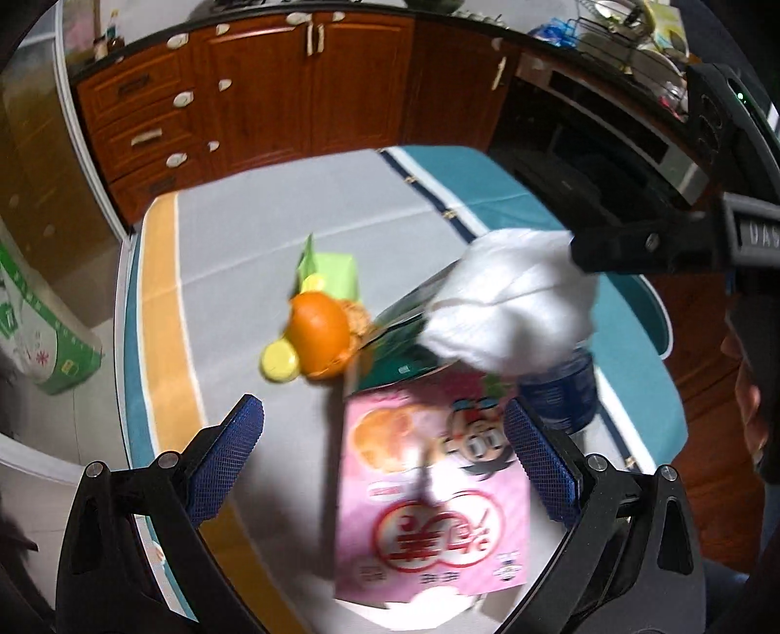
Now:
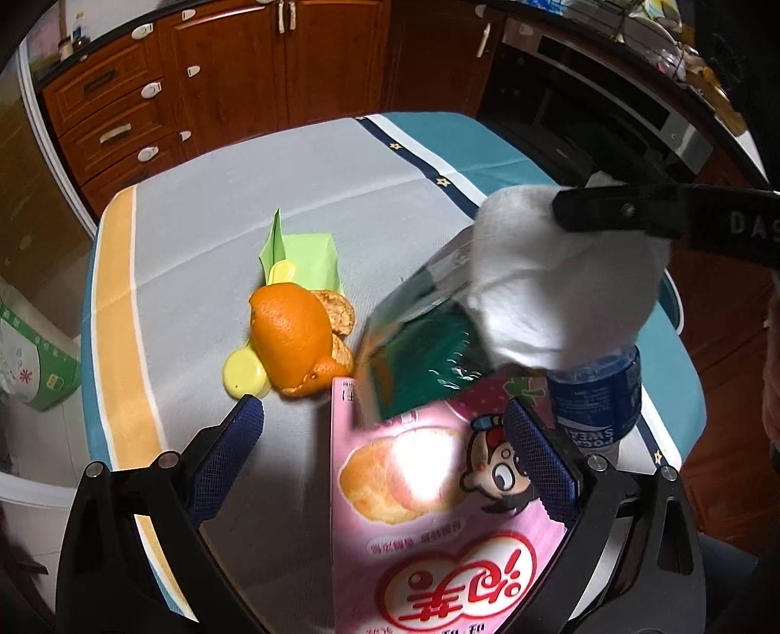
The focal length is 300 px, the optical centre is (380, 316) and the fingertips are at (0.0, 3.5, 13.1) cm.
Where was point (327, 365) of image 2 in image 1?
[345, 356]
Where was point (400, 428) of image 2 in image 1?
[399, 402]
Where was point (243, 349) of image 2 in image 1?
[278, 341]
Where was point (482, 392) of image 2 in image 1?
[463, 382]
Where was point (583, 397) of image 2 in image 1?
[541, 395]
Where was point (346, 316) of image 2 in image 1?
[363, 320]
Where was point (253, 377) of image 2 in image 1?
[287, 363]
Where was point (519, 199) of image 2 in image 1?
[494, 240]
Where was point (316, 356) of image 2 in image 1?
[336, 350]
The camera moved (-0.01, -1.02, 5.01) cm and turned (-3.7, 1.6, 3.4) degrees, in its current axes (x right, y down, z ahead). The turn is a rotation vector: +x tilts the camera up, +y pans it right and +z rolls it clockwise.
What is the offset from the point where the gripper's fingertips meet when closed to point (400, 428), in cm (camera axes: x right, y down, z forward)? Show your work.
Match in image 1: (399, 402)
Lens distortion: small
With the camera's turn undone = (399, 402) rotated by (3.7, -1.6, -3.4) degrees = (395, 380)
Disparity in y = 380 - 428 = -48 px
Pixels from centre = 380 - 316 = 64 px
Depth = (focal length * move down - pixels from centre * move ahead) / disparity = (300 * (-1.02) - 64 * 5.01) / (-48) = (-306 - 320.64) / (-48) = -626.64 / (-48) = 13.1 cm
Right of the camera ≈ 0.9 cm
Down from the camera ≈ 5.1 cm
Offset = (right, down, depth) - fingertips = (0.9, 5.1, 13.1) - (0.0, 3.5, 13.1) = (0.9, 1.6, 0.0) cm
Would the fingertips close on that exact spot? maybe
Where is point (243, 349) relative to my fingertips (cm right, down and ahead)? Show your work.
Match in image 1: (278, 341)
Lens distortion: too large to triangulate
Depth ≈ 16.0 cm
Right of the camera ≈ -8.0 cm
Down from the camera ≈ 1.9 cm
Offset = (right, down, depth) - fingertips = (-8.0, 1.9, 16.0) - (0.0, 3.5, 13.1) = (-8.0, -1.6, 2.9) cm
Would the fingertips close on that exact spot? no
